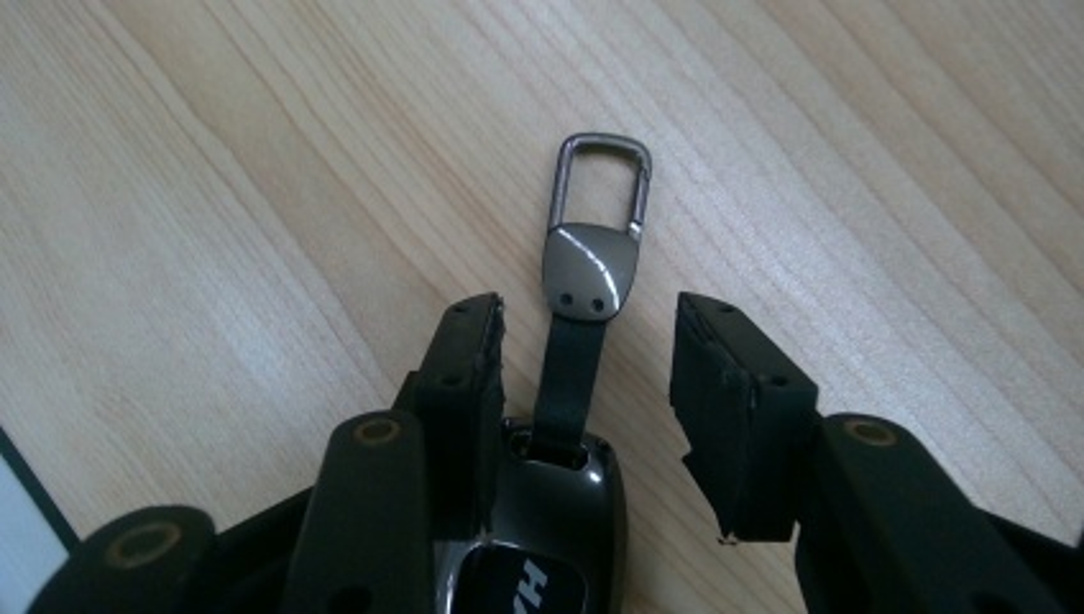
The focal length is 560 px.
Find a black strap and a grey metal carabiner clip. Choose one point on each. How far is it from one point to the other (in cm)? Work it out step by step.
Black strap: at (573, 346), depth ≈ 11.9 cm
Grey metal carabiner clip: at (589, 251), depth ≈ 12.1 cm
Gap in the image plane ≈ 2.1 cm
Depth gap = 12.1 − 11.9 = 0.2 cm
Distance = √(gap in the image plane² + depth gap²) = √(2.1² + 0.2²) = 2.1 cm
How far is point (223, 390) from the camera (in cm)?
13.5
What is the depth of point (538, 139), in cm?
13.2
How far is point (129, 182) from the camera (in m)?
0.139
